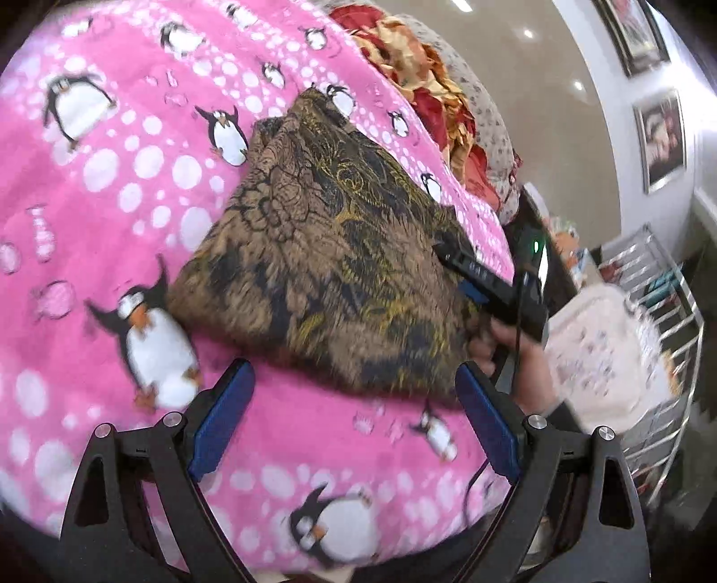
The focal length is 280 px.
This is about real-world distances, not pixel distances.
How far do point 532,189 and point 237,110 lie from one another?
5.966 feet

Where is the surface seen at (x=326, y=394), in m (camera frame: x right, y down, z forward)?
(-0.015, 0.051, 0.134)

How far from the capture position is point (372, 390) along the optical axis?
0.153 m

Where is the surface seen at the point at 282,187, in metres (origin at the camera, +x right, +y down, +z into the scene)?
(-0.043, -0.063, 0.151)

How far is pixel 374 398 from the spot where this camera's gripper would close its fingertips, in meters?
0.039

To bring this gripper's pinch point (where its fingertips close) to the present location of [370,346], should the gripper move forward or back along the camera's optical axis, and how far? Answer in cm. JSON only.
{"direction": "forward", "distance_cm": 3.2}

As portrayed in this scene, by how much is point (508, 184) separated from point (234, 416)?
1458 millimetres

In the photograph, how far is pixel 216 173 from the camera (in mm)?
129

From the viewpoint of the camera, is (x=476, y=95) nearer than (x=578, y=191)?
Yes

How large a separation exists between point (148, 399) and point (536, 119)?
1.727 metres

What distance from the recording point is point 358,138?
27.2 cm

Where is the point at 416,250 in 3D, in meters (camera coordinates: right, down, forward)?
(0.061, -0.044, 0.267)

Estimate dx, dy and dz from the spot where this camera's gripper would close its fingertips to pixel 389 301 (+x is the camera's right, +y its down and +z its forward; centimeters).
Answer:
(2.4, -3.0, 6.3)

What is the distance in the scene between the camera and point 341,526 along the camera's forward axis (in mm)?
99

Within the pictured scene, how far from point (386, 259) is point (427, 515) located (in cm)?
19.4

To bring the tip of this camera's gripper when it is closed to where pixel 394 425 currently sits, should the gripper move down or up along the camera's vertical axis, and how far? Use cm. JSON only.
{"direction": "down", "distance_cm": 4.7}

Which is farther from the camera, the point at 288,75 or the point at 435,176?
the point at 435,176

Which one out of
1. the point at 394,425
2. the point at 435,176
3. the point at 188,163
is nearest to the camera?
the point at 188,163

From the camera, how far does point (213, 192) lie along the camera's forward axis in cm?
12.3

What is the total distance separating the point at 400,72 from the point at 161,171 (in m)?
0.812

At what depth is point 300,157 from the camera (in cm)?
18.0

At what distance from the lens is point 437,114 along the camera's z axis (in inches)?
29.57

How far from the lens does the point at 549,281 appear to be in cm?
113.4

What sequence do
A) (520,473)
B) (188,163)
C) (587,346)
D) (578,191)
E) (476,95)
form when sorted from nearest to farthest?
(520,473) < (188,163) < (587,346) < (476,95) < (578,191)

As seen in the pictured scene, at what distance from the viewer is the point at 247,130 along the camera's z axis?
163 millimetres

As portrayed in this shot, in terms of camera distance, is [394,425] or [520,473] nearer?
[520,473]

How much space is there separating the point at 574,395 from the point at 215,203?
0.954 meters
